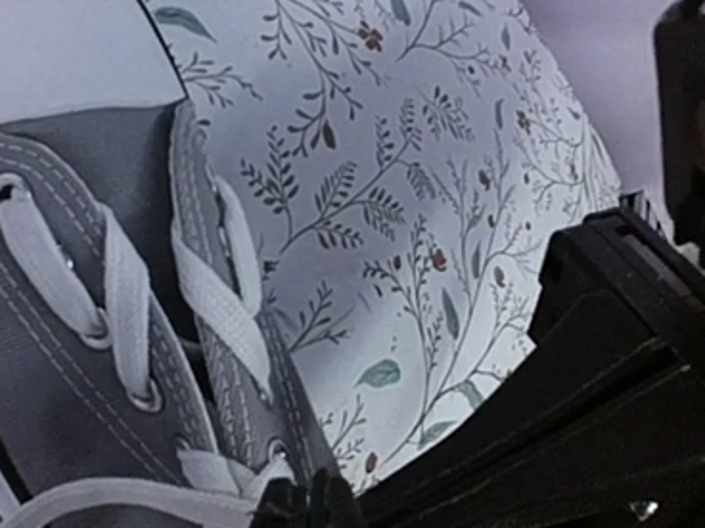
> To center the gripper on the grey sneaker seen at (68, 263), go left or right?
left
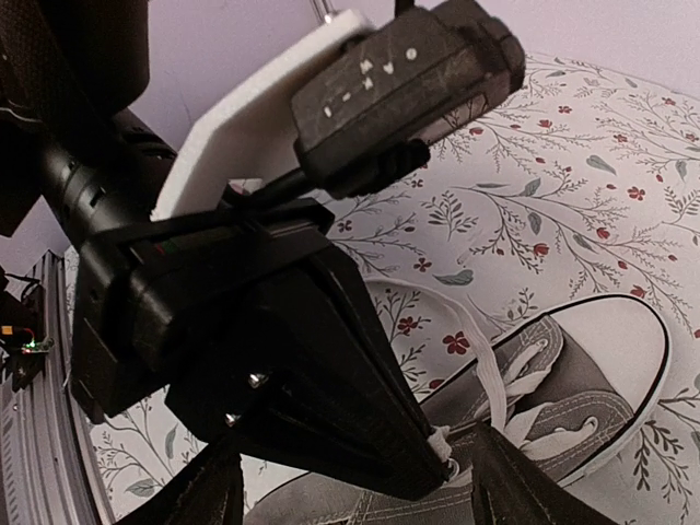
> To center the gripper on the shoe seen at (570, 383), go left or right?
right
